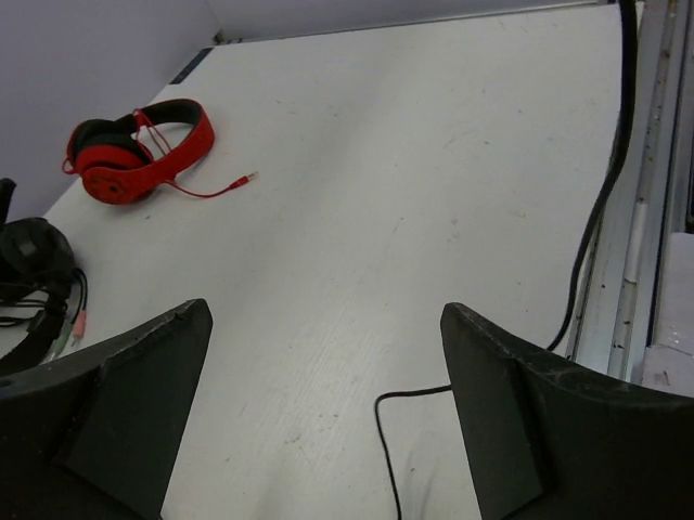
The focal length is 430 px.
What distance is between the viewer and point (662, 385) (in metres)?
0.25

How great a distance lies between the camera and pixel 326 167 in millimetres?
472

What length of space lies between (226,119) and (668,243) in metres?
0.54

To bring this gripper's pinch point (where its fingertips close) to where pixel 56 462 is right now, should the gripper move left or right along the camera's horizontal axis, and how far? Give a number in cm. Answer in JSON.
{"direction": "left", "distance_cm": 4.3}

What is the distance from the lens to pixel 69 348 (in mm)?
442

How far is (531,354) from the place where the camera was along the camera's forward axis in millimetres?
95

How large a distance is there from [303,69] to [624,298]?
1.683 ft

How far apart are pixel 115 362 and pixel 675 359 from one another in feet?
0.99

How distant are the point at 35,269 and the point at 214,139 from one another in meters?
0.27

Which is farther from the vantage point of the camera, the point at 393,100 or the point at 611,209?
the point at 393,100

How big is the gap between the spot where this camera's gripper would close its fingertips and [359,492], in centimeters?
18.2

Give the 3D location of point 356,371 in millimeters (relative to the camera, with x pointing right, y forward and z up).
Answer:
(13, 323, -81)

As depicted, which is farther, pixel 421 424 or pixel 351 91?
pixel 351 91

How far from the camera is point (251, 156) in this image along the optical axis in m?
0.53

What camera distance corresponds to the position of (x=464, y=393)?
0.12 m

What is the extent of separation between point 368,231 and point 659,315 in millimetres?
229

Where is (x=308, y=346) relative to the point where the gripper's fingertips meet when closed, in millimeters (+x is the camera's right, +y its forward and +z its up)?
(-20, 200, -51)

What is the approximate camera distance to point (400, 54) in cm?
55.3

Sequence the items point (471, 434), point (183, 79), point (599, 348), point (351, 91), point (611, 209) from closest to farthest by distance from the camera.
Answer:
point (471, 434) < point (599, 348) < point (611, 209) < point (351, 91) < point (183, 79)

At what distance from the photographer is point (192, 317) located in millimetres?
136

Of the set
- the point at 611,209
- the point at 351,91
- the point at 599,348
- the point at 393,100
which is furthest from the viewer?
the point at 351,91

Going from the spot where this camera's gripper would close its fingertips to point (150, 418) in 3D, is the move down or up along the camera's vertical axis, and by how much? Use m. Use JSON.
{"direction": "down", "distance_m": 0.022}

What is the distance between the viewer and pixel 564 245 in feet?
1.06

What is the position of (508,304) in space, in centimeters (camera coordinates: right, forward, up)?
(12.5, 31.3, -3.0)

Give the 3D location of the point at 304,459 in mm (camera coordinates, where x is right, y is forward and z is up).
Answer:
(-24, 298, -138)

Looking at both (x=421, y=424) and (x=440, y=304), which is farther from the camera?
(x=440, y=304)

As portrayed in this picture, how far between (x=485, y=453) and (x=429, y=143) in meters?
0.38
